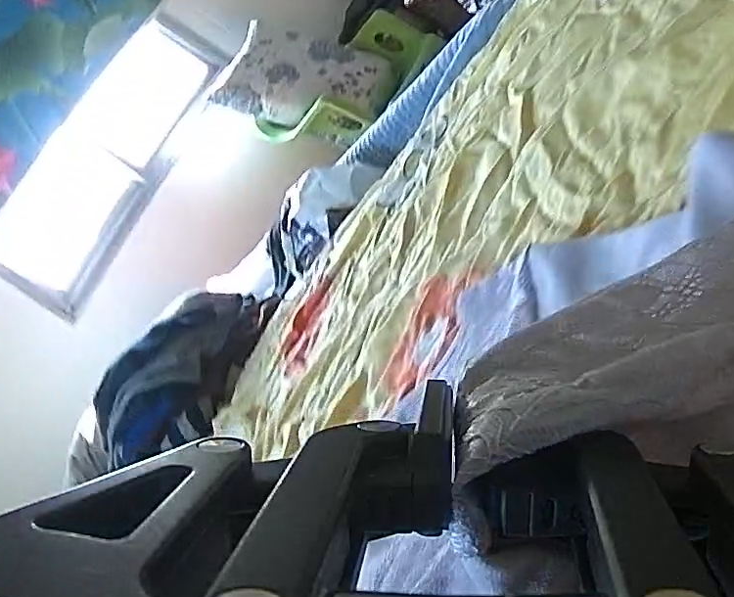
i need the depth for the spot at (164,199)
(Unit: m) Answer: 2.43
Figure out whether the spot at (323,259) or the spot at (554,13) is nearer the camera. Answer: spot at (554,13)
Estimate the camera's range to the spot at (632,43). (Unit: m) Answer: 0.35
From the camera, how far is the spot at (43,201)? (Unit: m) Answer: 2.29
How far into the scene is the spot at (362,63), counting from the camera? (Unit: m) Answer: 2.31
Let me check the distance from the spot at (362,63) to the spot at (554,13). (Unit: m) Answer: 1.91
